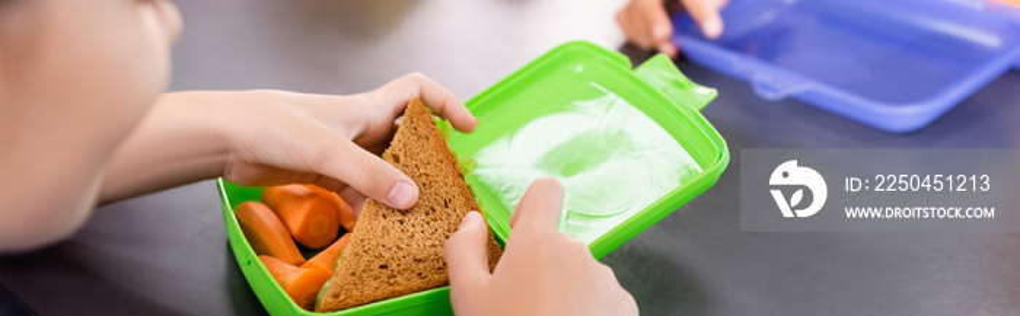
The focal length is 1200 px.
The distance from the camera to the green lunch box lid located at (592, 143) comes out to 64.3 centimetres.
The width across the green lunch box lid located at (592, 143) works out to 14.6 centimetres.
The carrot stick located at (305, 214) sits 57.7 centimetres from the camera.
distance from the carrot stick located at (305, 214) to the green lunch box lid located at (592, 143) is roughly 16.0 centimetres
